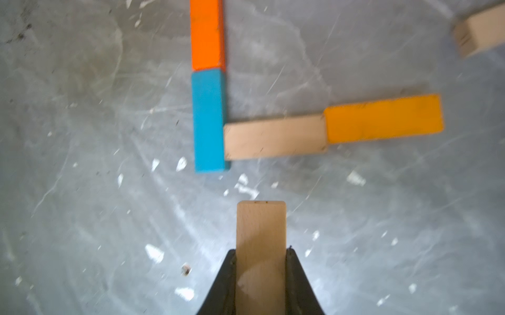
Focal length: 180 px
Question: Actual length of the tan block, please. Measure in centimetres. Answer in JSON.
Answer: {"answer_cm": 9.0}

